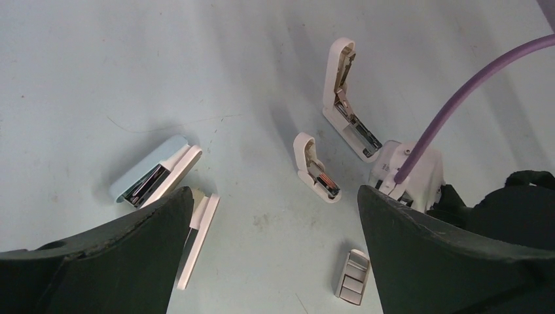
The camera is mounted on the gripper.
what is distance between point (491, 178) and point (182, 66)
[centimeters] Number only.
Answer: 50.6
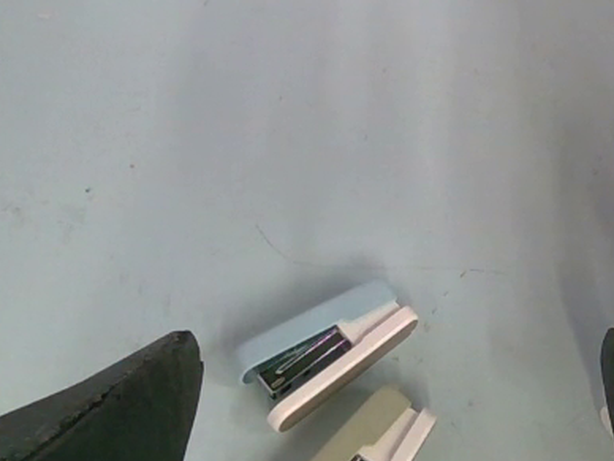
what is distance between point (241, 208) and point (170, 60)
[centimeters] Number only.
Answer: 13.9
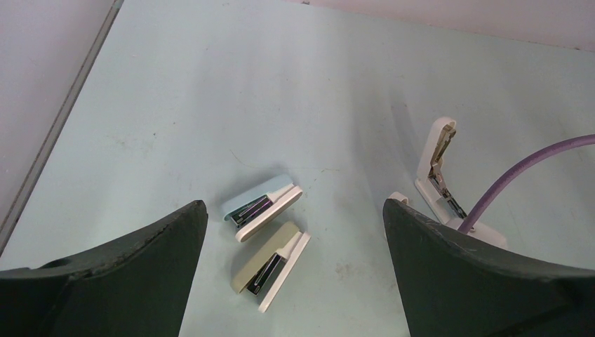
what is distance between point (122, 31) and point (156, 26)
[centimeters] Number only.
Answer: 5.7
